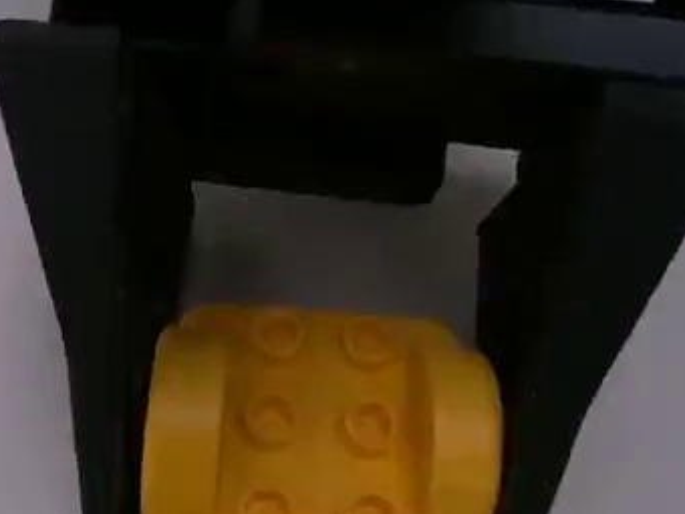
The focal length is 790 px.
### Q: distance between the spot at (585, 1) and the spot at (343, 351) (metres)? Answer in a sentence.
The estimated distance from the spot at (343, 351) to the spot at (585, 1) is 0.064 metres.

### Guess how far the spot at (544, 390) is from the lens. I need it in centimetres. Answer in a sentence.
In camera coordinates, the spot at (544, 390) has a depth of 11.4 centimetres.

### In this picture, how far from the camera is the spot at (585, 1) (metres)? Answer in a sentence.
The estimated depth of the spot at (585, 1) from the camera is 0.113 metres.

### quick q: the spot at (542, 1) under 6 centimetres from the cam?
Nope

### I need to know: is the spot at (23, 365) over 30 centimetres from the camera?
Nope

